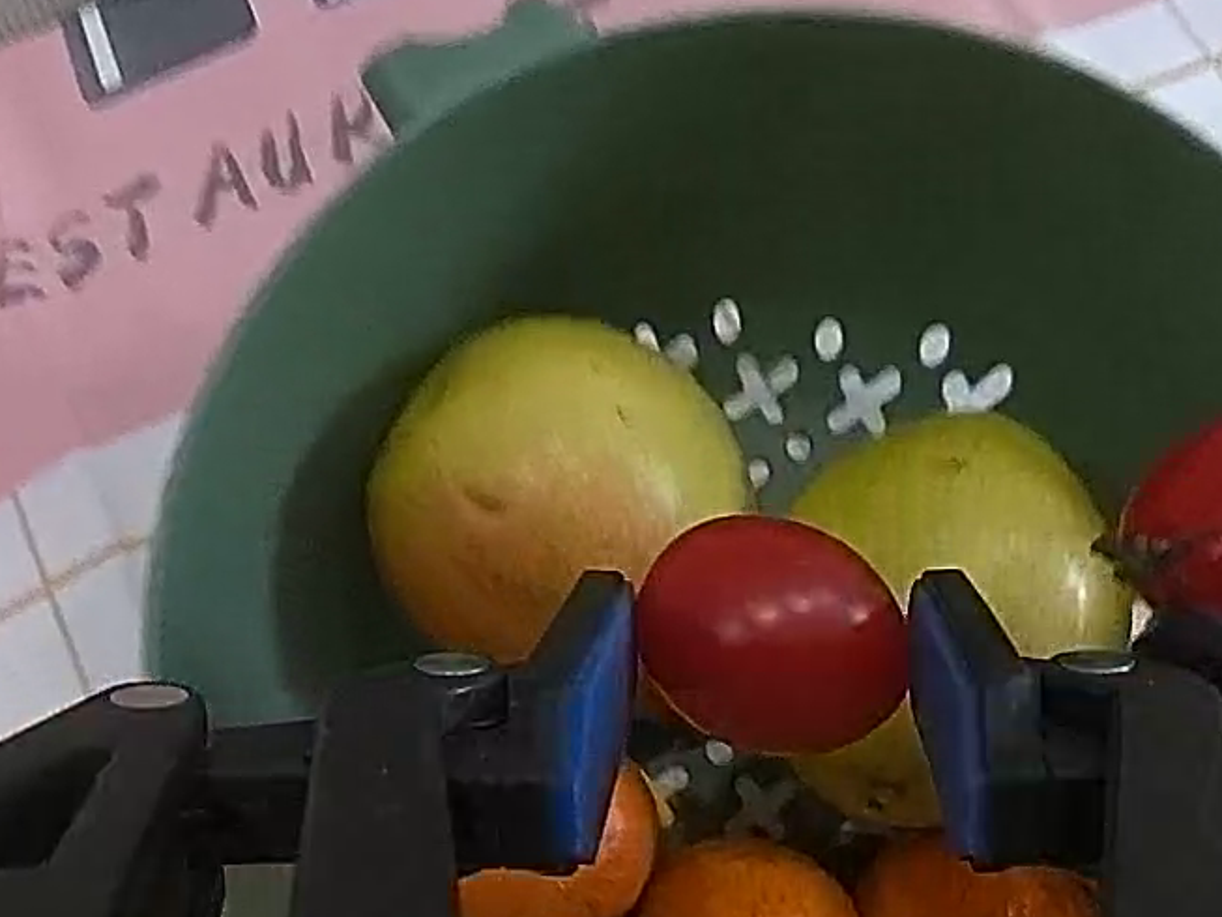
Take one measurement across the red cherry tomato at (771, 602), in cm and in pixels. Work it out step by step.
Physical span: about 2.6 cm
Endpoints: (771, 517), (771, 755)
Apparent span = 755 - 517 = 238 px
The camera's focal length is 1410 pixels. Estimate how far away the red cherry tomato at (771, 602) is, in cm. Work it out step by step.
Depth = focal length * physical span / apparent span = 1410 * 2.6 / 238 = 15.4 cm
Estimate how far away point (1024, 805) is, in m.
0.103
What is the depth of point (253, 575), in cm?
19.0
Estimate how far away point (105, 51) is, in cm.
29.6
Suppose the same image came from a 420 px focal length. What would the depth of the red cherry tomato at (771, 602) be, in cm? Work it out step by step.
Depth = focal length * physical span / apparent span = 420 * 2.6 / 238 = 4.6 cm
